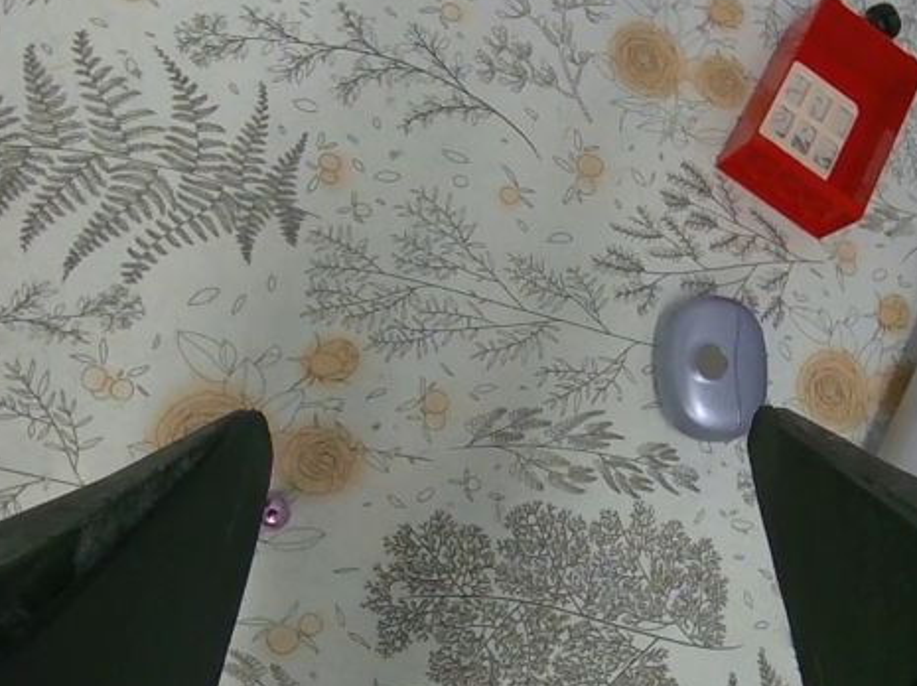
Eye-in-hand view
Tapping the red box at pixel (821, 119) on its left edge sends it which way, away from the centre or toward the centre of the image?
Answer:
away from the centre
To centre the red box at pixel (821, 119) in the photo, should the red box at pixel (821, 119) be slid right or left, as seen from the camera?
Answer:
left
